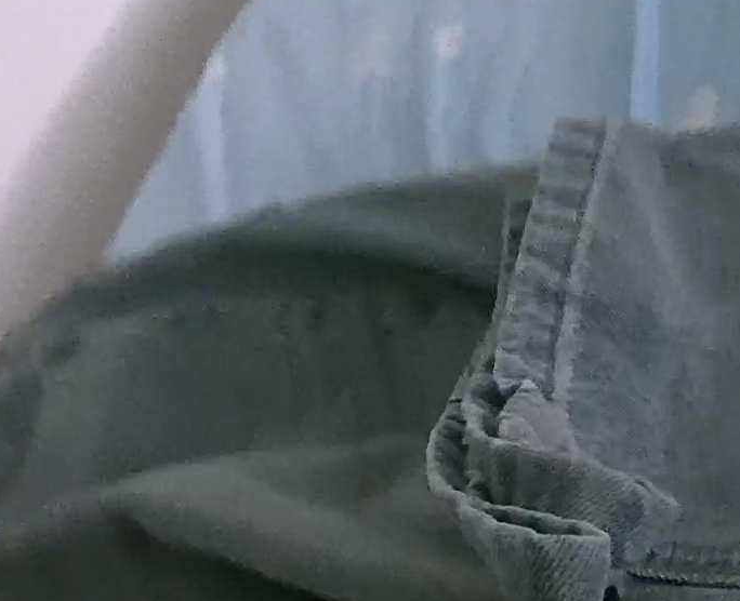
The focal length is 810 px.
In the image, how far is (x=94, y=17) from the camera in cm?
95.0

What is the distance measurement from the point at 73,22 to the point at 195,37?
21.0 centimetres

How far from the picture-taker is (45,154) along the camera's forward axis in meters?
0.92

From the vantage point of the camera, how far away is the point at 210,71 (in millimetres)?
554

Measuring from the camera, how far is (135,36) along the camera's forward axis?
3.304ft

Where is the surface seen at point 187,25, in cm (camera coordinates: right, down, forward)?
(-27.2, -38.8, 107.6)

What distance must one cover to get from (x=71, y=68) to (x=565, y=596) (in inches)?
39.02

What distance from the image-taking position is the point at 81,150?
96.9 centimetres

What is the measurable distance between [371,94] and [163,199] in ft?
0.49

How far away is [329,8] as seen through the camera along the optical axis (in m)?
0.51

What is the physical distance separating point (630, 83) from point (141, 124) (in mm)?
829

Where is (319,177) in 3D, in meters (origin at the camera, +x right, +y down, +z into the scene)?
(-0.028, -0.064, 0.420)

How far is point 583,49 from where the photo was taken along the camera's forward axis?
0.37 metres

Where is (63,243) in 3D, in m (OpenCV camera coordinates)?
(-0.391, -0.079, 0.962)

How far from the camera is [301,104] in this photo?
467 mm

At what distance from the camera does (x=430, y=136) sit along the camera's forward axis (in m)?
0.39
